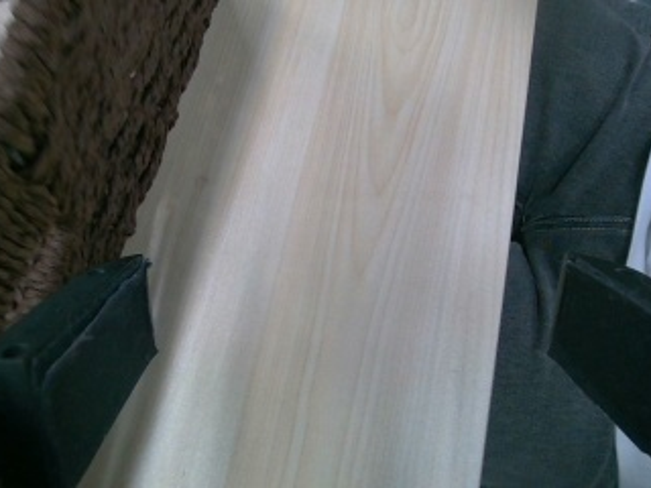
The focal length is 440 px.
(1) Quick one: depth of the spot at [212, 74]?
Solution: approx. 20.7 centimeters
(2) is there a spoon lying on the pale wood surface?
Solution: no, there's no spoon on the wood.
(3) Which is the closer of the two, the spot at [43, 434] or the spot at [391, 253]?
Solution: the spot at [43, 434]
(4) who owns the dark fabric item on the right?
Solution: can't tell from the photo.
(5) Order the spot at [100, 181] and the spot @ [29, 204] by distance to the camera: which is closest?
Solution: the spot @ [29, 204]
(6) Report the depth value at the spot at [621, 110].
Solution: approx. 32.4 centimeters
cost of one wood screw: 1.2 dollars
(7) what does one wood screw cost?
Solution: one wood screw costs 1.2 dollars.
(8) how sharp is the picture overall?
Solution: it's a bit soft and grainy, with the brown textured thing at the upper left looking especially blurry.
